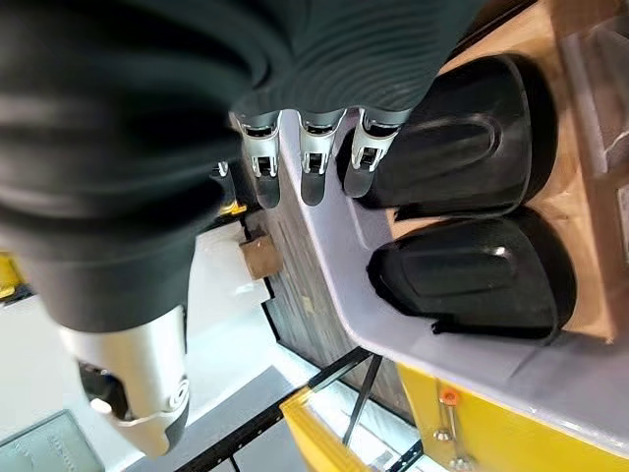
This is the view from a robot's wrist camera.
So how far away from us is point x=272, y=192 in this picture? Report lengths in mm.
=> ~188 mm.
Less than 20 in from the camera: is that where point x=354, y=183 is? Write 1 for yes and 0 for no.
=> 1
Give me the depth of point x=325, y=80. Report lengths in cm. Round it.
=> ~8 cm.
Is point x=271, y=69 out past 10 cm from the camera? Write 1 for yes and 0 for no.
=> 0
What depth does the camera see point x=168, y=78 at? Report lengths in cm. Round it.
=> ~5 cm.
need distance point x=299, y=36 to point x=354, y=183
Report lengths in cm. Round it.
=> ~12 cm.
